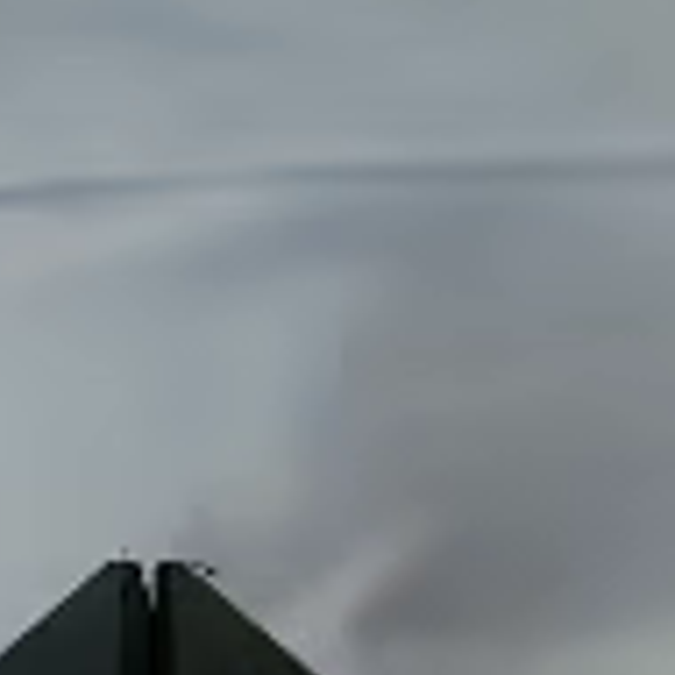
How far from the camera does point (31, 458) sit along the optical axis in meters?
0.304

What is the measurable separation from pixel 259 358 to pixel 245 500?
2.9 cm

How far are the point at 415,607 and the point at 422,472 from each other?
31 millimetres

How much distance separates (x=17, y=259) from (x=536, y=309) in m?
0.171

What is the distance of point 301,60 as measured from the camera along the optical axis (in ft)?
1.176

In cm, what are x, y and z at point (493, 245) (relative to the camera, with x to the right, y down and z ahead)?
(3.8, -2.2, 41.9)

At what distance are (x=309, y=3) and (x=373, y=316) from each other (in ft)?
0.232

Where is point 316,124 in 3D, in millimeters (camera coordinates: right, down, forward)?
(-5, -45, 364)

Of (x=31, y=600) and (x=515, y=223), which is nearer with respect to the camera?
(x=31, y=600)

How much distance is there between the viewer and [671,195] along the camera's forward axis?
0.478 meters

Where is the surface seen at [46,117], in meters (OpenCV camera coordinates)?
(-0.052, -0.040, 0.304)

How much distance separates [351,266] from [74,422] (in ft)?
0.287

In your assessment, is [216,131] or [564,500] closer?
[216,131]

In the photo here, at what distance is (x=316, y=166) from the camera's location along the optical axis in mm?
365

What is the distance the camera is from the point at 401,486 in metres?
0.392

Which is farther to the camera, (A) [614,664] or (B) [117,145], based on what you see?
(A) [614,664]

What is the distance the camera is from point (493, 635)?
1.387 ft

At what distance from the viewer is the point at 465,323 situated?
1.345 feet

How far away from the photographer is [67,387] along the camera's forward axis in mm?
311

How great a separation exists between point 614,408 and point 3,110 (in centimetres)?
22.2

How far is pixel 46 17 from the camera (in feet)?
0.992
